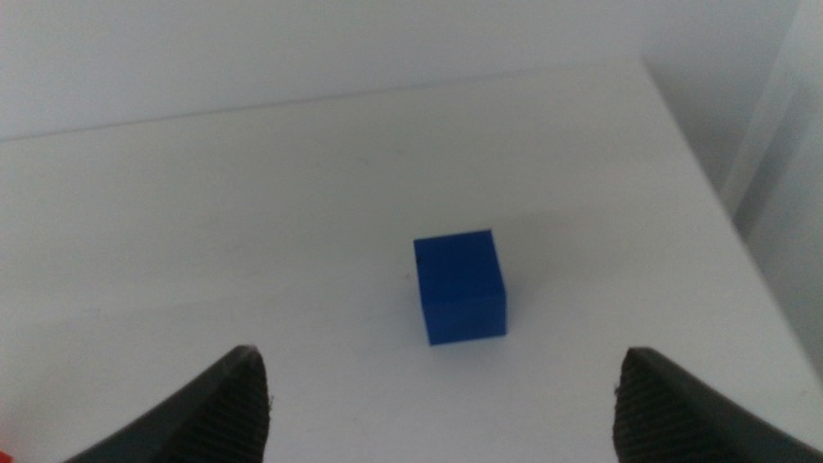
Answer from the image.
Looking at the image, how far left or right of the fingertips is the blue cube? No need to be exact.
2 cm to the right
How far is the blue cube beyond where the jaws currently end, along the gripper axis? No need to be exact.
21 cm
